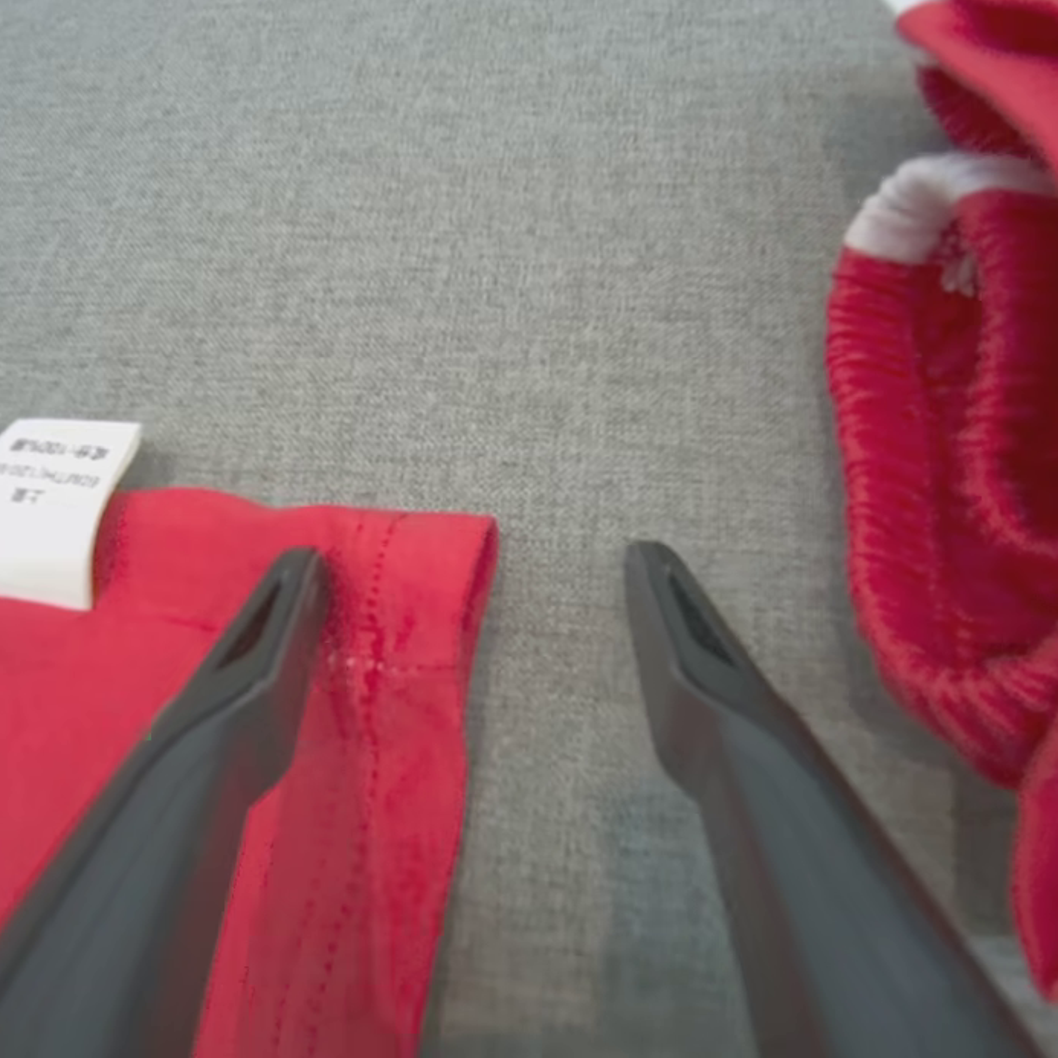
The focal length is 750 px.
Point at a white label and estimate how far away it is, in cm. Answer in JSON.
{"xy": [31, 510], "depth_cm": 11.1}
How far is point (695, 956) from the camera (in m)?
0.089
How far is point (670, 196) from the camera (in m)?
0.130
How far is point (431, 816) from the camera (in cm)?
9.7
